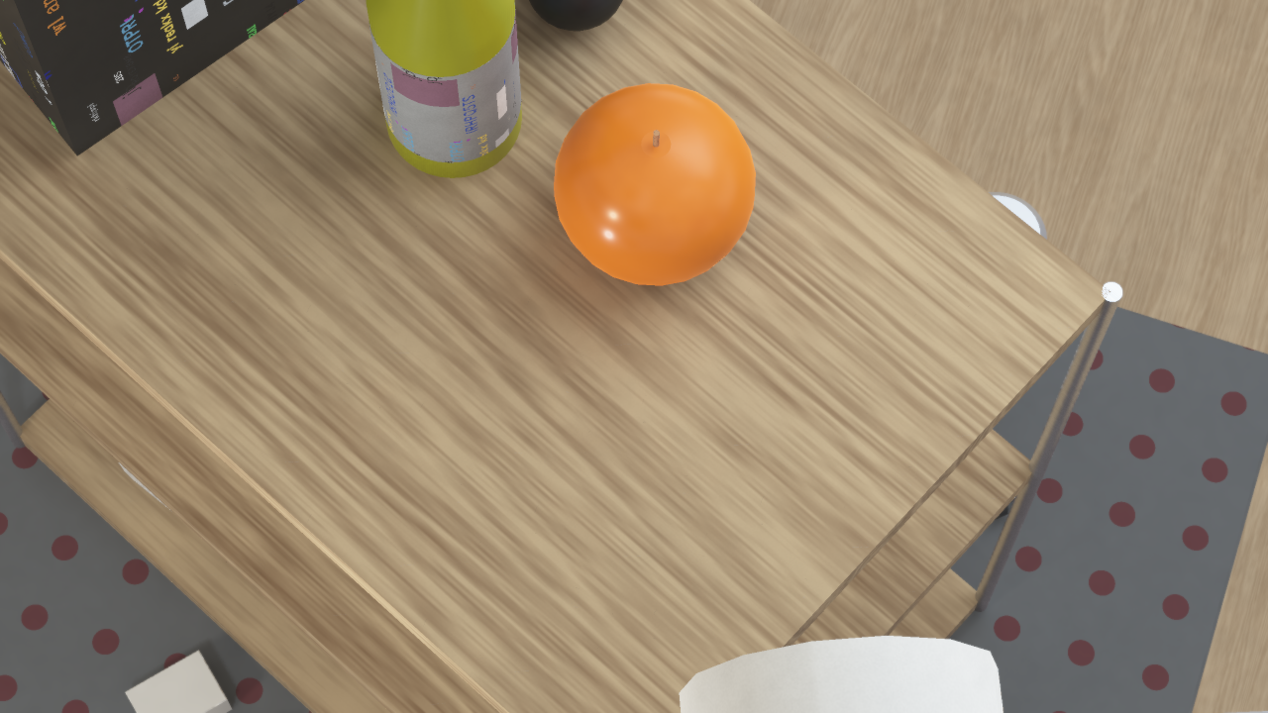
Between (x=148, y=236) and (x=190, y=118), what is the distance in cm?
5.5

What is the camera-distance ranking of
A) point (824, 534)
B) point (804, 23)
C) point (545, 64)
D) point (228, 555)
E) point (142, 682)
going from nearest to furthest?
point (824, 534) → point (545, 64) → point (228, 555) → point (142, 682) → point (804, 23)

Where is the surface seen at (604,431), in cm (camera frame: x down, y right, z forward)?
(3.0, -1.2, 113.9)

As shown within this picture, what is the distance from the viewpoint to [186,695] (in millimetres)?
1536

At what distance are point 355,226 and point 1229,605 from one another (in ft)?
4.266

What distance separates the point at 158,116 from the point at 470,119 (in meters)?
0.144

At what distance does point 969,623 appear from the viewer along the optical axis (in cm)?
157.7

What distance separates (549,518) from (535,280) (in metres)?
0.101

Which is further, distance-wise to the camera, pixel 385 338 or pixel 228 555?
pixel 228 555

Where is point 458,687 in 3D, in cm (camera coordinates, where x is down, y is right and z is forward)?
(15.3, -8.1, 132.3)

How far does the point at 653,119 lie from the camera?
1108mm

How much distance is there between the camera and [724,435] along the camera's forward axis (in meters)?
1.138

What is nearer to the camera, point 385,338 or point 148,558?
point 385,338

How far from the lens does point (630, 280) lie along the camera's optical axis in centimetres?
113.3

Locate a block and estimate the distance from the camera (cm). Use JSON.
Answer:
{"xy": [180, 689], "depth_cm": 153.7}

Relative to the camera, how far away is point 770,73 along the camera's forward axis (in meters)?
1.197

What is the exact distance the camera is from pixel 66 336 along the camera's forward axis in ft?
4.543

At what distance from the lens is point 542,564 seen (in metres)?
1.118
